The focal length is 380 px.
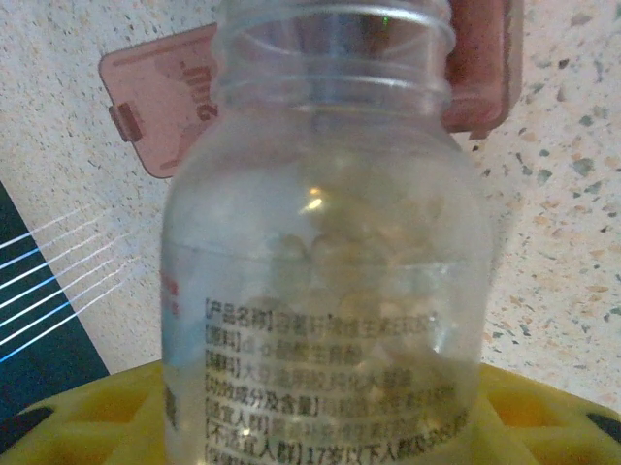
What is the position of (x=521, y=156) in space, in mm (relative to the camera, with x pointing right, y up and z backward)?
(46, 16, -81)

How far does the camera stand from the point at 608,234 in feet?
0.259

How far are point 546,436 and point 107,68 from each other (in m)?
0.178

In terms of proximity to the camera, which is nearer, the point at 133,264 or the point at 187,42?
the point at 187,42

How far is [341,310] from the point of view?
1.79 inches

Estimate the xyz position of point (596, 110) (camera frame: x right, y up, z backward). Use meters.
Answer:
(0.053, 0.023, -0.070)

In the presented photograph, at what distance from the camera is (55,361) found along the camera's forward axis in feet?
1.369

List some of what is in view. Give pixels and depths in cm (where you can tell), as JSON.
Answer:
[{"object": "dark red container", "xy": [480, 68], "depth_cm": 7.2}, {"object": "clear uncapped bottle", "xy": [320, 292]}]

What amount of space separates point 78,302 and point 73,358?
0.097 m

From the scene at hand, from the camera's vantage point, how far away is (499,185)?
87 mm

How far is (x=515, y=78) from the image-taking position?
0.073 m

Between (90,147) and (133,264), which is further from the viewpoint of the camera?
(133,264)

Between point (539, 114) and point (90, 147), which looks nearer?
point (539, 114)

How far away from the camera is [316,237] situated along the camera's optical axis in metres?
0.045

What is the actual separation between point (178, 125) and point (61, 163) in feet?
0.428

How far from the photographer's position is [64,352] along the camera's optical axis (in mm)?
422

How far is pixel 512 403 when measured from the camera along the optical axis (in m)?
0.070

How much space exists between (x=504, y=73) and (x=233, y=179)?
58 millimetres
